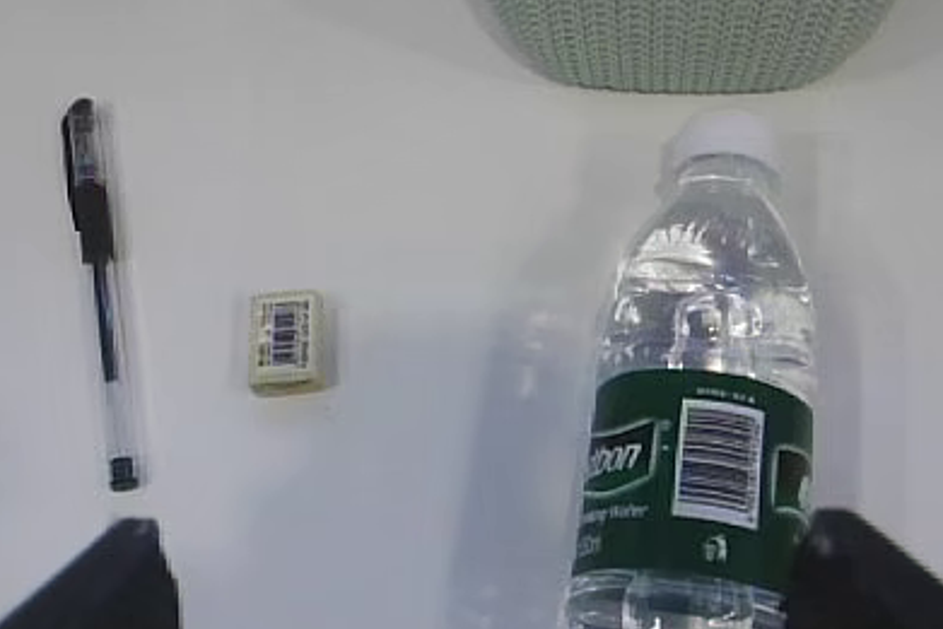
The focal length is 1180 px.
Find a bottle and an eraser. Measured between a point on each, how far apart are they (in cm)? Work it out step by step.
Bottle: at (703, 420), depth ≈ 30.0 cm
Eraser: at (285, 343), depth ≈ 37.4 cm
Difference in the image plane ≈ 11.9 cm
Depth difference = 37.4 - 30.0 = 7.4 cm
Straight-line distance = sqrt(difference in the image plane^2 + depth difference^2) = sqrt(11.9^2 + 7.4^2) = 14.0 cm
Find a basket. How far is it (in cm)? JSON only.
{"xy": [698, 8], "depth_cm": 35.5}
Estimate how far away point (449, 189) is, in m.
0.41
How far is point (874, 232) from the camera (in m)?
0.38
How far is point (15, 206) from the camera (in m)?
0.42
